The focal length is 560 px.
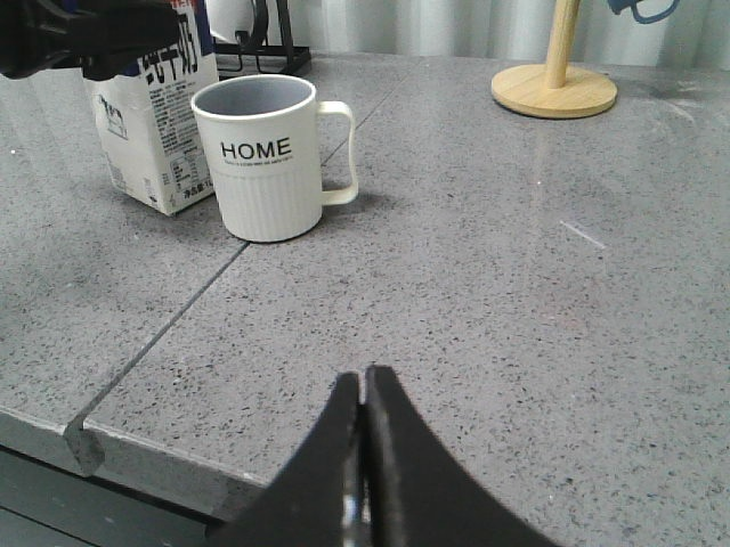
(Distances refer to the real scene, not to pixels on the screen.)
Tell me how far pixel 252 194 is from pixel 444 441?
0.206m

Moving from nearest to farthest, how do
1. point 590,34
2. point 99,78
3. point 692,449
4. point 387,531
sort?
point 387,531
point 692,449
point 99,78
point 590,34

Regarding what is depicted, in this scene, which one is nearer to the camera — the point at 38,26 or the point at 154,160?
the point at 38,26

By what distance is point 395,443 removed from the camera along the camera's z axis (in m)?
0.084

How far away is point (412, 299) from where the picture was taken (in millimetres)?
346

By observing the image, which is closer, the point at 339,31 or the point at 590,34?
the point at 590,34

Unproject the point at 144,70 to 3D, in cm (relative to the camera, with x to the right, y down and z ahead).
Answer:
(-14.4, -12.6, 37.5)

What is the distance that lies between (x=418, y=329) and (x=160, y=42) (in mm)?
239

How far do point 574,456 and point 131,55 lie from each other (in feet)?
1.080

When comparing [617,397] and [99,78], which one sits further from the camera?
[99,78]

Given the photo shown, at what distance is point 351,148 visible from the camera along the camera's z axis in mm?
401

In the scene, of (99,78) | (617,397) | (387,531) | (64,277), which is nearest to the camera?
(387,531)

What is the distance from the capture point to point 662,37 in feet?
2.198

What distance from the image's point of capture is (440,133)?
541mm

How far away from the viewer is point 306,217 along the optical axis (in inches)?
15.87

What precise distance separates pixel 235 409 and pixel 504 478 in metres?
0.132

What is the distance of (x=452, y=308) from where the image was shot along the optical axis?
337mm

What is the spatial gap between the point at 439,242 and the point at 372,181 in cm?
10.5

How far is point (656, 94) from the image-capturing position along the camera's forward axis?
0.595 meters

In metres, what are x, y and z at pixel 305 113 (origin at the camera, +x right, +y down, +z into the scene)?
(-0.036, -0.095, 0.362)

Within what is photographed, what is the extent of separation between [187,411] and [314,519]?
0.238 m

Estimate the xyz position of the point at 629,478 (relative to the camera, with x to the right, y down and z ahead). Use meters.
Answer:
(0.115, 0.094, 0.244)

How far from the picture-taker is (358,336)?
0.321 metres
